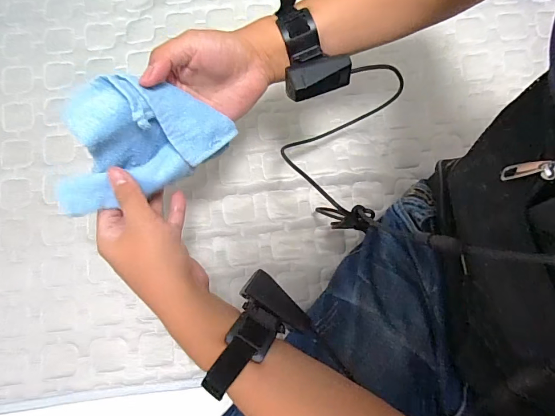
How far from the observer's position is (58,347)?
1.710 ft

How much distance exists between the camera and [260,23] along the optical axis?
387 millimetres

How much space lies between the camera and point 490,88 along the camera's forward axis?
1.998ft

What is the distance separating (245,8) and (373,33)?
12.08 inches

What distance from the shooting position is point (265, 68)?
0.396m

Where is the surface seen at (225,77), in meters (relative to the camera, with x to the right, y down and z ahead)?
(-0.053, -0.132, 0.379)

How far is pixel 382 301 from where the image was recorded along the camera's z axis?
0.408 m

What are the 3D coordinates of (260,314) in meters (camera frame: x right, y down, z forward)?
(-0.015, 0.095, 0.333)

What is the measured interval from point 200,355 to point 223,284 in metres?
0.245

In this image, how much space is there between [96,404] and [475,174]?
0.541 meters

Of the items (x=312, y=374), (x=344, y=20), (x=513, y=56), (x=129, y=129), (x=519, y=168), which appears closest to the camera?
(x=519, y=168)

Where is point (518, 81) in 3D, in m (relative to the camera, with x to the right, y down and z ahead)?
(0.390, -0.206, 0.609)

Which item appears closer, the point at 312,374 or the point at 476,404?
the point at 312,374

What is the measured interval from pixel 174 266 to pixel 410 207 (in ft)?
0.914

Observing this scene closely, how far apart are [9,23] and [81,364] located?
564 millimetres

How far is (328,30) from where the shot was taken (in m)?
0.389

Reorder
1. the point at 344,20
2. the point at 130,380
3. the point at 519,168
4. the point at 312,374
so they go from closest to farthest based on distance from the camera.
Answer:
the point at 519,168, the point at 312,374, the point at 344,20, the point at 130,380

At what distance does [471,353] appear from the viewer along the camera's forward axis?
37.2cm

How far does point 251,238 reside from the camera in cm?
56.9

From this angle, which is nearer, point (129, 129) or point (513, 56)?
point (129, 129)

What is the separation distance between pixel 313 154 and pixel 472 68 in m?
0.298

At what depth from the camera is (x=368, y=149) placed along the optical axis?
59.2 centimetres
